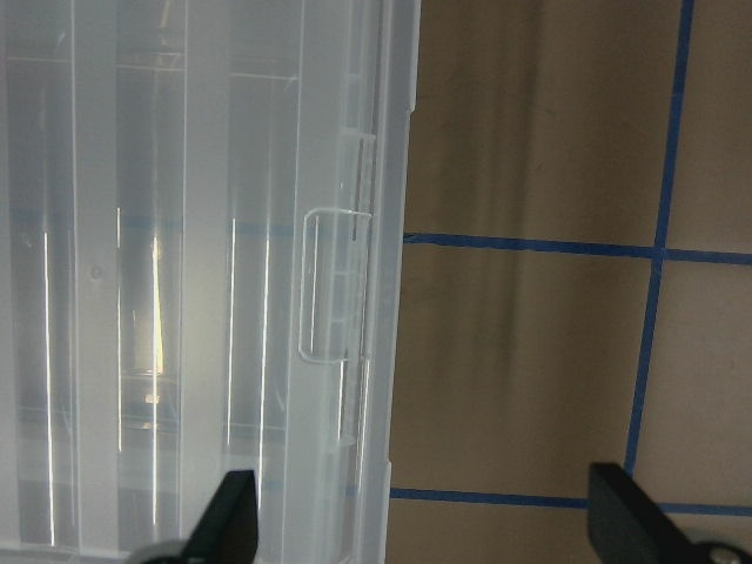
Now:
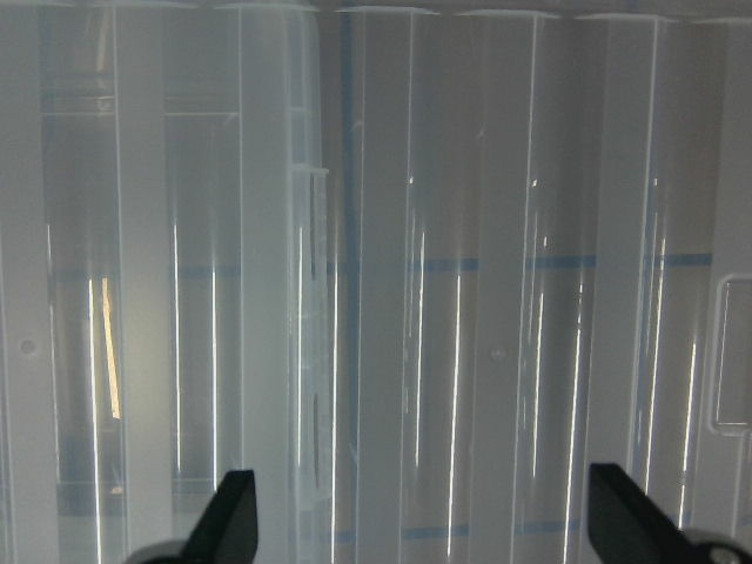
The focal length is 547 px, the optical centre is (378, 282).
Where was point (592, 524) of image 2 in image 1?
on the gripper
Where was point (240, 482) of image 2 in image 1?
on the gripper
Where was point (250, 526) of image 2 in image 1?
on the gripper
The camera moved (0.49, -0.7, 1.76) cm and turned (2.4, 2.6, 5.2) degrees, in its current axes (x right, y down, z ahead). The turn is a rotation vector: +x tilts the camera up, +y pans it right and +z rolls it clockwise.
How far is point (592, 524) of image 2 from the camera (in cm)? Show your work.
Same point in image 1: it moves with the camera, so can't triangulate
Depth by eye: about 14.3 cm
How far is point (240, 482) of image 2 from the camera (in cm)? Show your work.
Same point in image 1: it moves with the camera, so can't triangulate
Depth by eye: about 13.7 cm
